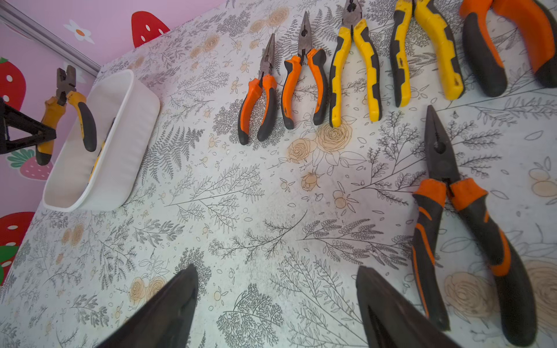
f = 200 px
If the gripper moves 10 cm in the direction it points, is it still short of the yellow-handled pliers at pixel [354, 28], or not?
Yep

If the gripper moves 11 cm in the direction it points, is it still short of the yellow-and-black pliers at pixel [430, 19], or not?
Yep

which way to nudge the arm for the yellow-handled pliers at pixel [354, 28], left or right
Right

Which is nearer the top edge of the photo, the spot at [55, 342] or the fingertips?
The fingertips

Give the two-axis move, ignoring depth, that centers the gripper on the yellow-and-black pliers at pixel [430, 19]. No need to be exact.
16 cm to the right / 13 cm up

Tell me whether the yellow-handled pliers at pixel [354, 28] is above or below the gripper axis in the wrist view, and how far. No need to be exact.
13 cm up

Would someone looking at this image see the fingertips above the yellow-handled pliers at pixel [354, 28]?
Nope

